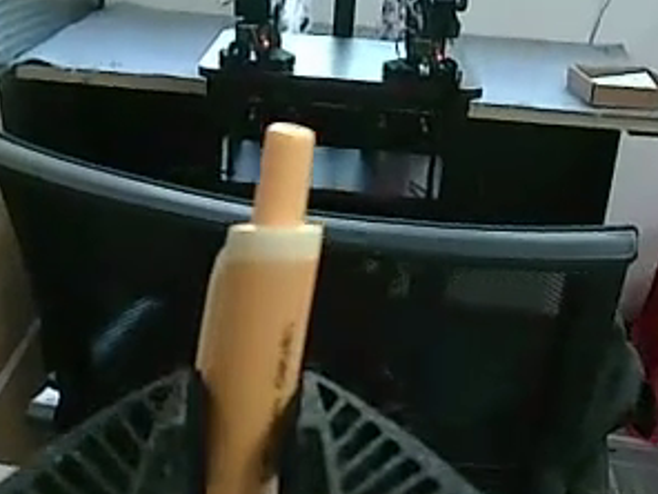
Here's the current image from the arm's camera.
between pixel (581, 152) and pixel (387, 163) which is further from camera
pixel (581, 152)
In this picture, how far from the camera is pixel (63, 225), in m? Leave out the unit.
0.69
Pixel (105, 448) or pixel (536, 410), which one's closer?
pixel (105, 448)
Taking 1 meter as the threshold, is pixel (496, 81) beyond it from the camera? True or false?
true
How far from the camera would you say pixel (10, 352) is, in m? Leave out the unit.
1.49
